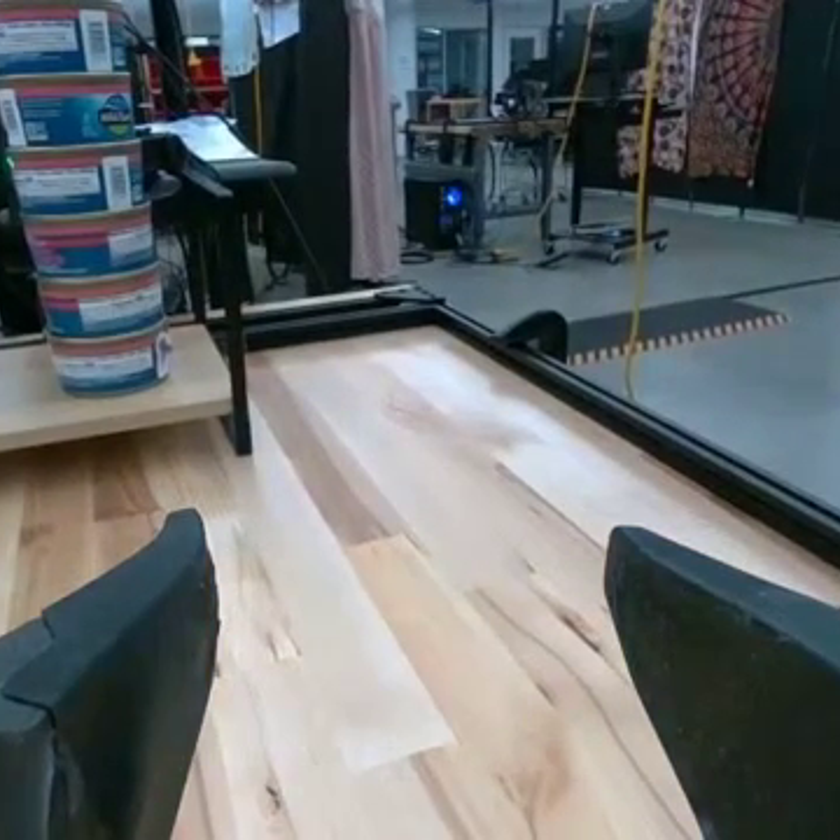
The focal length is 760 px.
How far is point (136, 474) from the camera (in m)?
0.521
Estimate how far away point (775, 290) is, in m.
4.316
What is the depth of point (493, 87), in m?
5.256
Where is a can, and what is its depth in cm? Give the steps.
Pixel: (57, 108)
Edge pixels: (0, 113), (132, 106)
Apparent size = √((132 - 0)² + (113 - 106)²) = 132 px
True size ≈ 7.8 cm
Depth = focal length · true size / apparent size = 760 · 7.8 / 132 = 44.9 cm
